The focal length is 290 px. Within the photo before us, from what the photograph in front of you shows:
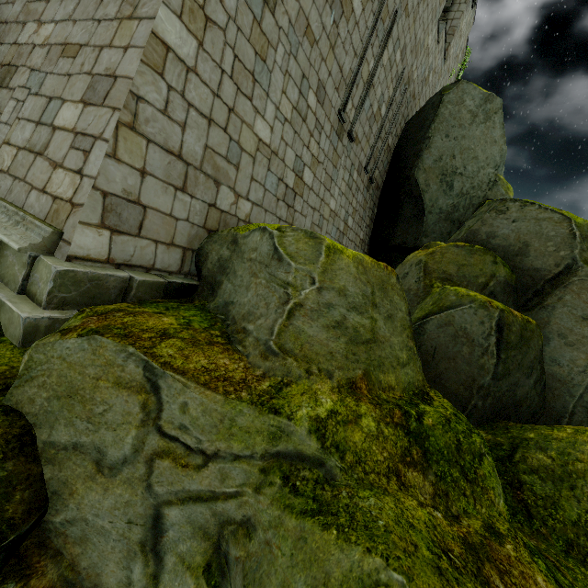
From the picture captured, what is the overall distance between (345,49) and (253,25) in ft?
11.6

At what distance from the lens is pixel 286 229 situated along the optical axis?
104 inches

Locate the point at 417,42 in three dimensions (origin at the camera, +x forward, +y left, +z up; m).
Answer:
(10.37, -4.36, 8.86)

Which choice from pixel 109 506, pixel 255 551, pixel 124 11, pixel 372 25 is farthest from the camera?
pixel 372 25

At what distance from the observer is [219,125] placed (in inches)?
163

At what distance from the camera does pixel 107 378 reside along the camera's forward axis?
5.94 ft

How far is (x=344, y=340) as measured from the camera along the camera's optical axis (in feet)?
7.43

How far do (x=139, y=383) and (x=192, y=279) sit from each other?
8.48 ft

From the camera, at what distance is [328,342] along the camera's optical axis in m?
2.23

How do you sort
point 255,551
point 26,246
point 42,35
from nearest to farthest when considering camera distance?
point 255,551
point 26,246
point 42,35

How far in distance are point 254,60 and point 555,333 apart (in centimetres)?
587

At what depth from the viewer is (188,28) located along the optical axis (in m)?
3.45

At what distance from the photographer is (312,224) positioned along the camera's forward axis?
7629mm

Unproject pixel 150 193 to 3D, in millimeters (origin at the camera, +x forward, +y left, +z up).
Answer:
(3434, 1679, 1175)

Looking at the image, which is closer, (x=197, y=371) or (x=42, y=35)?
(x=197, y=371)

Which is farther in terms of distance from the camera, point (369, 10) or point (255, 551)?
point (369, 10)

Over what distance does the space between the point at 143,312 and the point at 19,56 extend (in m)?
4.60

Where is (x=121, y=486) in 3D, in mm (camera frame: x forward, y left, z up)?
(1596, 935, -1045)

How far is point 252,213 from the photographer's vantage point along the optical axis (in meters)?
5.25

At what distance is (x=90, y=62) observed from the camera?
3.41 m

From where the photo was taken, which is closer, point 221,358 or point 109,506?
point 109,506

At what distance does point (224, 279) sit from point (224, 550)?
8.31 feet

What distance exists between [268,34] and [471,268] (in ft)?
15.8
